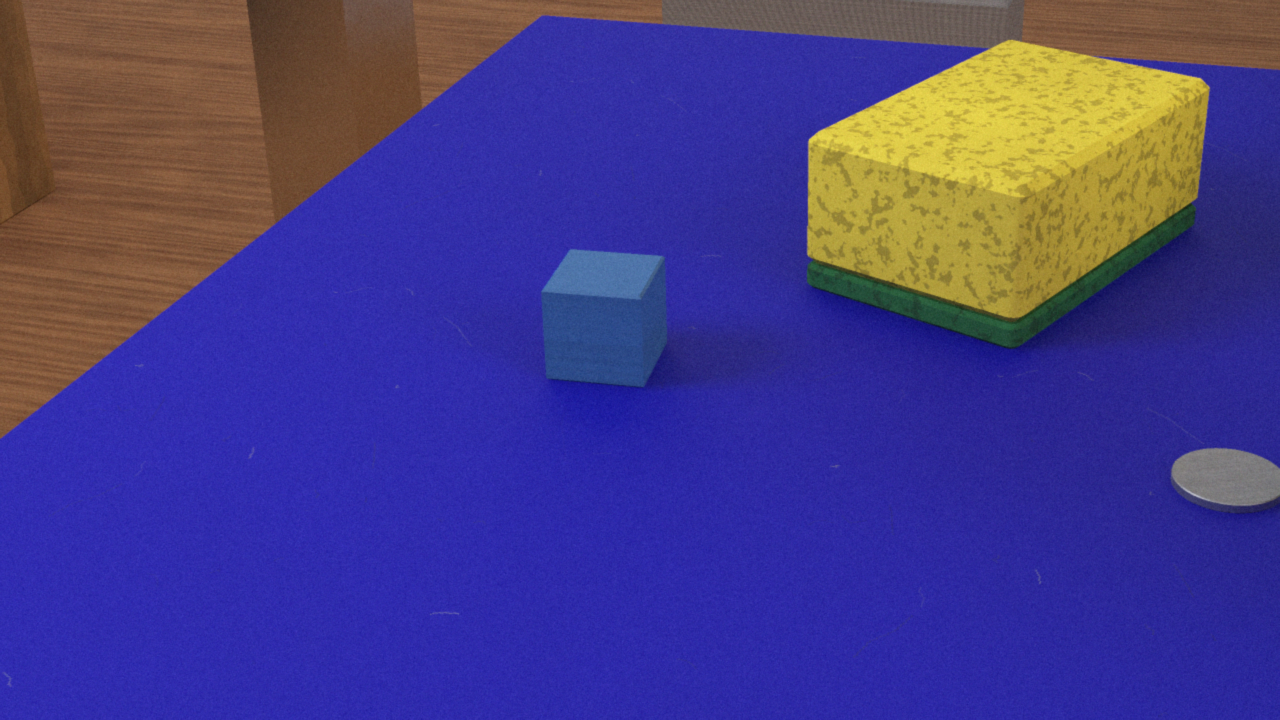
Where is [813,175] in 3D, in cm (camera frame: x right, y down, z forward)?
(3.9, -4.2, 42.7)

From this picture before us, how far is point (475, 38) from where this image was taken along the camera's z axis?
2717 millimetres

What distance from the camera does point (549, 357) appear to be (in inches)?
15.78

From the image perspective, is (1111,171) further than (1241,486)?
Yes

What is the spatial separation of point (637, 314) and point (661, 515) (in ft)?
0.176

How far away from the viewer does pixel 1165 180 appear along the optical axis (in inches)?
17.47

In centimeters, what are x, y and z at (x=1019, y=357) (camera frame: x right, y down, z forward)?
(8.2, -0.1, 40.7)

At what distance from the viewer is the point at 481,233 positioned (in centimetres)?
47.5

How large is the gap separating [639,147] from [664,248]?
0.230 ft

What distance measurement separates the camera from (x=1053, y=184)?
0.400 metres

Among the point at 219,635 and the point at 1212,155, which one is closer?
the point at 219,635

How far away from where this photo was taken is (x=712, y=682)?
30.8 cm

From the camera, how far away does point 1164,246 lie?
0.456 metres

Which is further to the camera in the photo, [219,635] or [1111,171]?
[1111,171]

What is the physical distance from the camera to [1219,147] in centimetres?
51.3

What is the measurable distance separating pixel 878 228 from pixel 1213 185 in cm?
11.9

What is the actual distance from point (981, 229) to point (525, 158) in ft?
0.527
